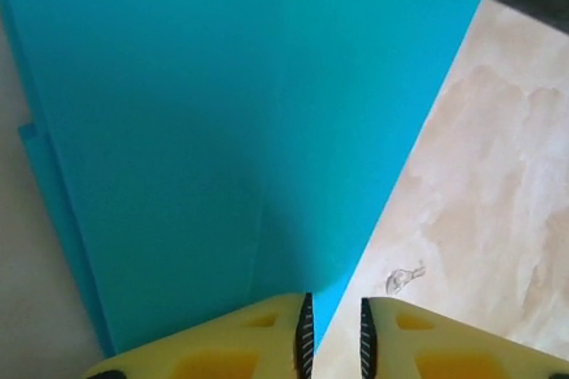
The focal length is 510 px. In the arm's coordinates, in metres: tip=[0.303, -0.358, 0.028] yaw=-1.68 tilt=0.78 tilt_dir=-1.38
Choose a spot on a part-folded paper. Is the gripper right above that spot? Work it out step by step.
Part-folded paper: at (186, 77)
Going straight down, the gripper lands at: (299, 295)
Error right in the picture ≈ -0.021 m
Error up in the picture ≈ 0.045 m
Picture right, in the arm's axes = (cos(yaw), sin(yaw)) = (cos(-1.68), sin(-1.68)) = (-0.109, -0.994)
Picture up, in the arm's axes = (-sin(yaw), cos(yaw)) = (0.994, -0.109)
Move = error right × picture right + error up × picture up = -0.021 × (-0.109, -0.994) + 0.045 × (0.994, -0.109) = (0.047, 0.016) m
Goal = tip + move = (0.303, -0.358) + (0.047, 0.016) = (0.350, -0.342) m
Distance to move = √(0.047² + 0.016²) = 0.050 m
Lined up (within 0.02 m)? 0.050 ≥ 0.02, so no
